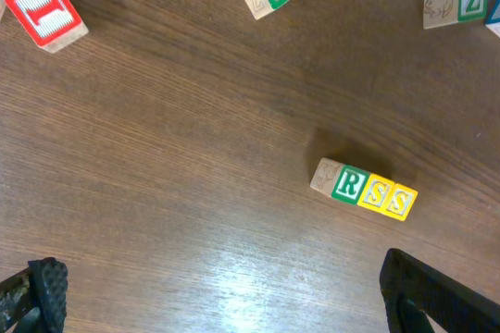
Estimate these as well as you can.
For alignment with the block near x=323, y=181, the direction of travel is right.
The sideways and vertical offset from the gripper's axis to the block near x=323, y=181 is 9.7 cm right and 5.5 cm down.
